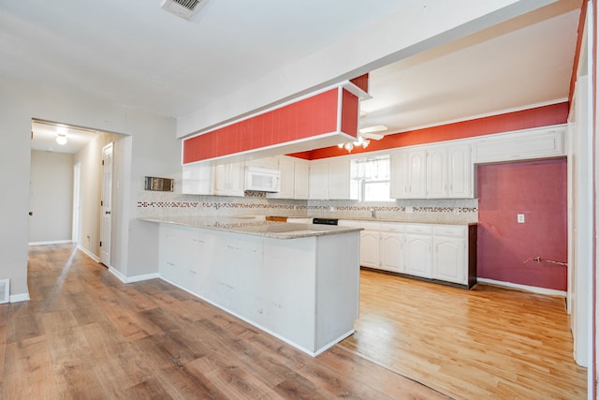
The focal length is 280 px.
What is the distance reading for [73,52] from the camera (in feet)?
8.45

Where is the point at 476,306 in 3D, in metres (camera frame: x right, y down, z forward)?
(2.06, 1.24, 3.27)

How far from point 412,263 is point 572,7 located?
3.40 m

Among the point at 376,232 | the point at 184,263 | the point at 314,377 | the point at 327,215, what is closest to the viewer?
the point at 314,377

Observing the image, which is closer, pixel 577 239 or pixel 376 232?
pixel 577 239

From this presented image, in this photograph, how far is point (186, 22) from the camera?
2127 mm

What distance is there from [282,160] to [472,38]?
13.4 ft

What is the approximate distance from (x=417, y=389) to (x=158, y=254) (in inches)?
150

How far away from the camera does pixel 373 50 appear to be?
2021 mm

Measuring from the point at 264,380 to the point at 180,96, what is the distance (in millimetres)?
3304

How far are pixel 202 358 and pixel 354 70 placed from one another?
96.1 inches

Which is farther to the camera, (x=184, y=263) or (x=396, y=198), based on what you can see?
(x=396, y=198)

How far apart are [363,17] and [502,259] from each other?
3.99 meters

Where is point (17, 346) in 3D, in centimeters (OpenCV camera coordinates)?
(-221, 114, 221)

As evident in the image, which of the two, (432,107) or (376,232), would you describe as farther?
(376,232)

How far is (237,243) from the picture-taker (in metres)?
2.87

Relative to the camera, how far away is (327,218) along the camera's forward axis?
5.68 metres

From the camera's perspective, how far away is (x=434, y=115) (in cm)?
421

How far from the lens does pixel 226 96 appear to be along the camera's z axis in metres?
3.48

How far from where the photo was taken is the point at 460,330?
2631mm

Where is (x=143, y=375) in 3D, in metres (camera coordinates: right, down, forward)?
(-1.04, 1.17, 1.88)

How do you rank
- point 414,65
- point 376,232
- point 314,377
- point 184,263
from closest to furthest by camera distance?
point 314,377 < point 414,65 < point 184,263 < point 376,232

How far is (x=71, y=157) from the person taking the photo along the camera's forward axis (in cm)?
743
